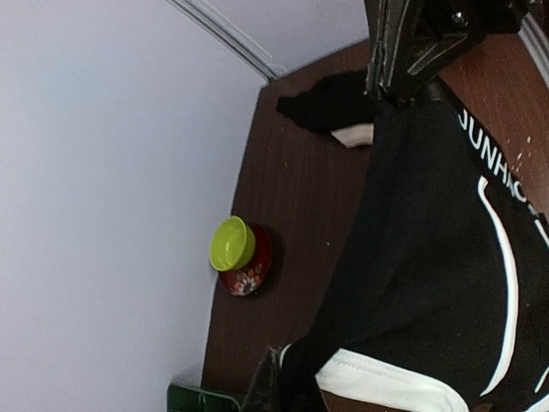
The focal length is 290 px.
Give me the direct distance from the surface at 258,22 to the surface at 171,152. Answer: I'd say 17.3in.
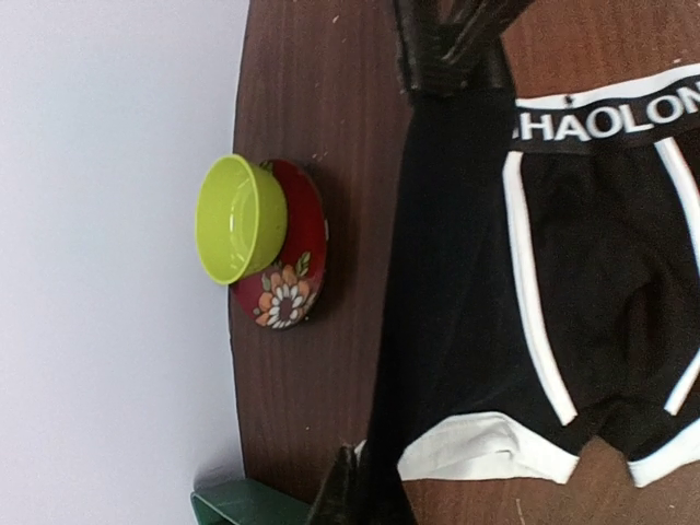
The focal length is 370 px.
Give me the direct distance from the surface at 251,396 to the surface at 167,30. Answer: I'd say 17.1in.
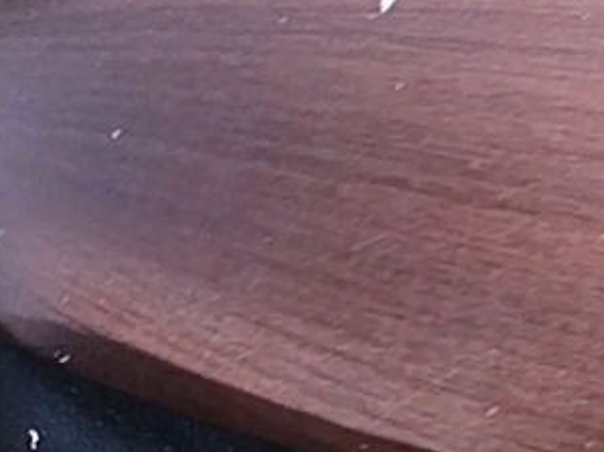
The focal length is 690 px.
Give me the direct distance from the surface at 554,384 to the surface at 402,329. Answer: I'd say 1.1in.
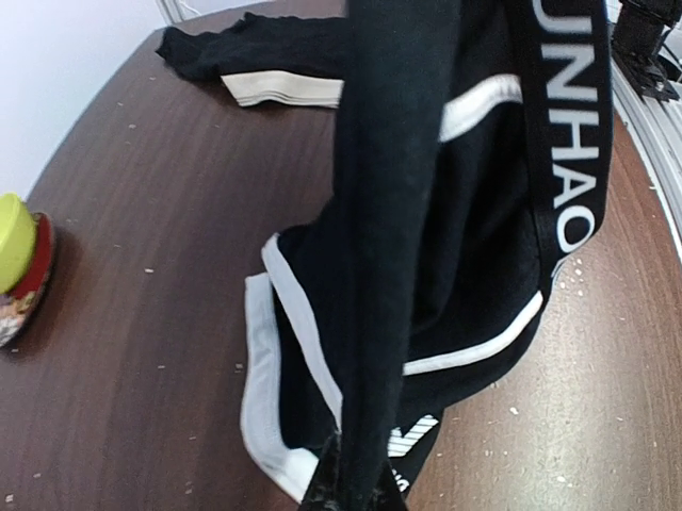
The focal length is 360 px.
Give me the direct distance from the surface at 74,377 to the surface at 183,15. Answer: I'd say 27.4in.
